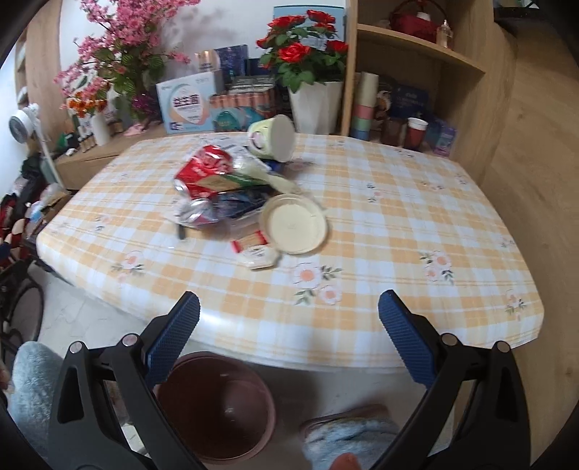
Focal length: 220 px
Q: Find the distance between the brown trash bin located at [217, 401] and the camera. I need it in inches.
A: 19.3 inches
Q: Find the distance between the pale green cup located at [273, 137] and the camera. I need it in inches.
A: 13.6 inches
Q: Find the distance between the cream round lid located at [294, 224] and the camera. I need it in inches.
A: 13.0 inches
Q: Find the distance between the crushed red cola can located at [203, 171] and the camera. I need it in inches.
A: 13.6 inches
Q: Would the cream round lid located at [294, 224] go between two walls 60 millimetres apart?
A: no
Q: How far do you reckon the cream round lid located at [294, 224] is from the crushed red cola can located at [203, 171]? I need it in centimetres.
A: 17.7 centimetres
